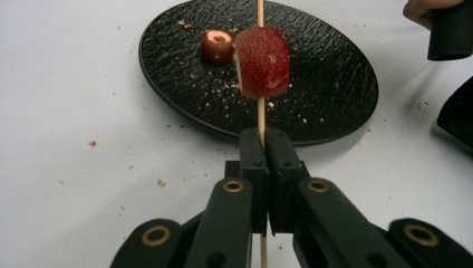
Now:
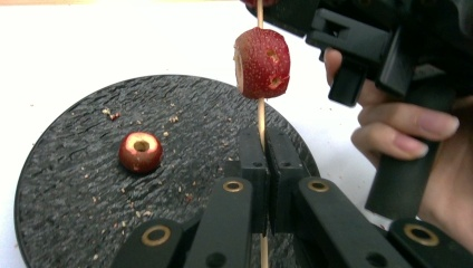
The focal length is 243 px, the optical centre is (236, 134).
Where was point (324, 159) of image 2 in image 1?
hidden
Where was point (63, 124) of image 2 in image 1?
[153, 30]
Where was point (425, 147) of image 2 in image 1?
out of view
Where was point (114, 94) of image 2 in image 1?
[183, 11]
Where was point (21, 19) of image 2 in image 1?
out of view
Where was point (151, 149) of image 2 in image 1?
[227, 40]
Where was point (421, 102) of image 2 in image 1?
out of view
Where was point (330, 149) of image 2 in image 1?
[370, 52]
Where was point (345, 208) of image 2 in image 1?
on the gripper
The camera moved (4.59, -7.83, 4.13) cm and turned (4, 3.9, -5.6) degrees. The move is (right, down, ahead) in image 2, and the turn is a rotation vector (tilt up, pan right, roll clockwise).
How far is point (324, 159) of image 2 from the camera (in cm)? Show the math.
Same point in image 1: hidden, so can't triangulate
Depth ≈ 25.1 cm
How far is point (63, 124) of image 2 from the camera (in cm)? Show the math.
Same point in image 1: (153, 30)
Lens distortion: small
Corrected for the turn = (153, 30) rotated by (-4, -3.9, 5.6) degrees = (147, 39)
Shift in y = 39 - 124 = -85 px
Pixels from centre = 39 - 134 = -95 px
Depth = (focal length × move down - pixels from centre × move ahead) / shift = (243 × (-7.83) - (-95) × 4.13) / (-85) = (-1902.69 - (-392.35)) / (-85) = -1510.34 / (-85) = 17.8 cm
